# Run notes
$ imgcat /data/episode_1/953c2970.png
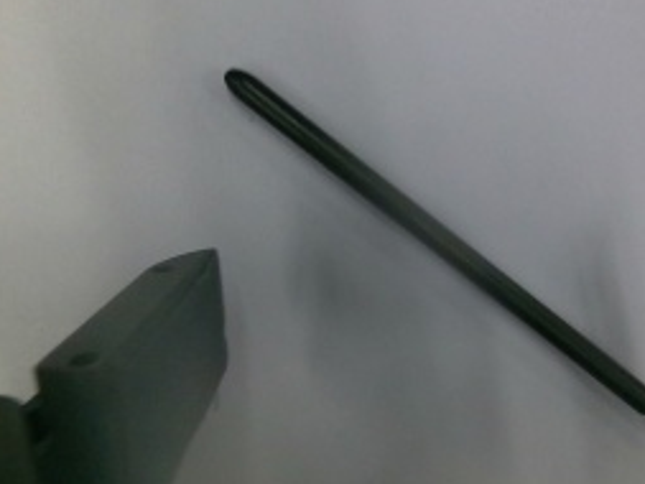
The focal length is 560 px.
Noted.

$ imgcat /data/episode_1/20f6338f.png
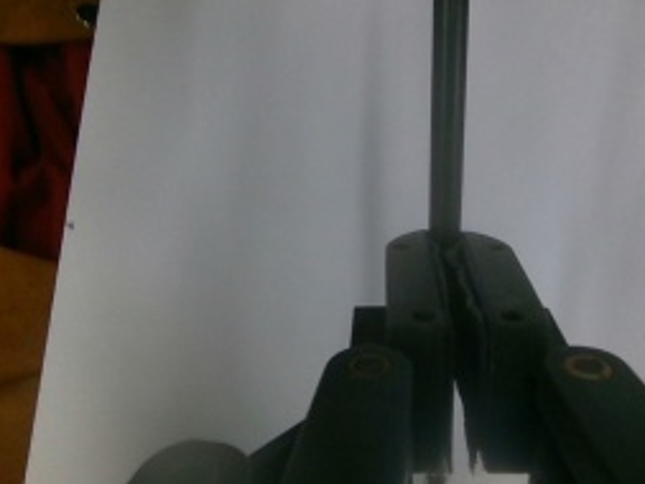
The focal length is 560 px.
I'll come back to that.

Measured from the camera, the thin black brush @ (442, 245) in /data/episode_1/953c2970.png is 12 cm away.
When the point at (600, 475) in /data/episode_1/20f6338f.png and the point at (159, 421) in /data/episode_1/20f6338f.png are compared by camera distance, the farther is the point at (159, 421) in /data/episode_1/20f6338f.png.
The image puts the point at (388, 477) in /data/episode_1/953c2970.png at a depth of 13 cm.
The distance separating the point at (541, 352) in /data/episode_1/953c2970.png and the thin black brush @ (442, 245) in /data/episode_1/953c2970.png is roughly 3 cm.
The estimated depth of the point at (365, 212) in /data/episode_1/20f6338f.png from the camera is 18 cm.
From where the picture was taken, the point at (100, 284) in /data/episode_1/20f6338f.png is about 20 cm away.
